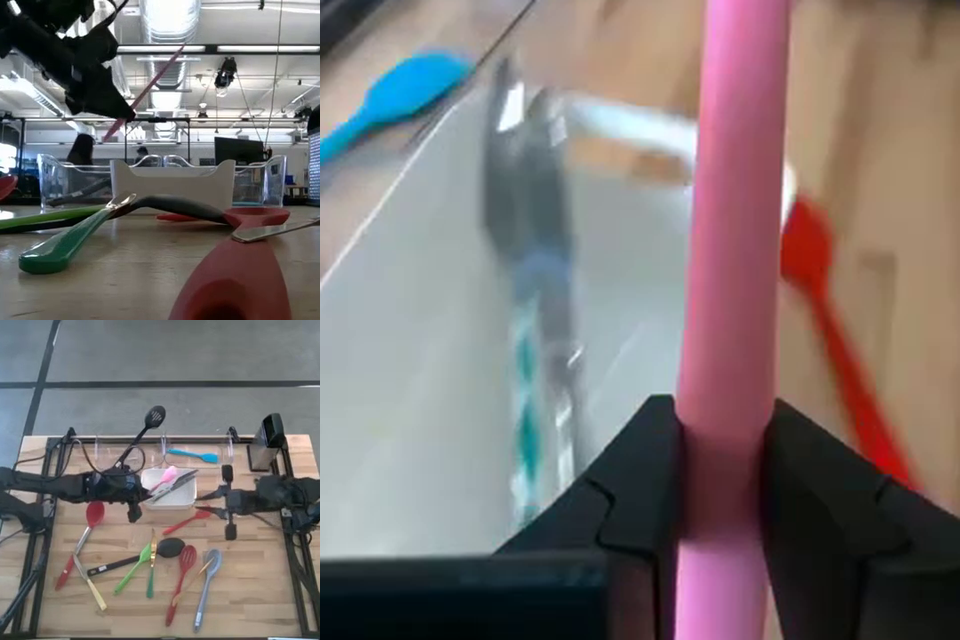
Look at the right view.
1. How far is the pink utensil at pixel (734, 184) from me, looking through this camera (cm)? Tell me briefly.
Around 9.0 cm.
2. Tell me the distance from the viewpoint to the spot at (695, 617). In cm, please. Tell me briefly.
8.9 cm.
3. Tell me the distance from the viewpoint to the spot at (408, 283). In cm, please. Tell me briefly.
The camera is 24.6 cm from the spot at (408, 283).
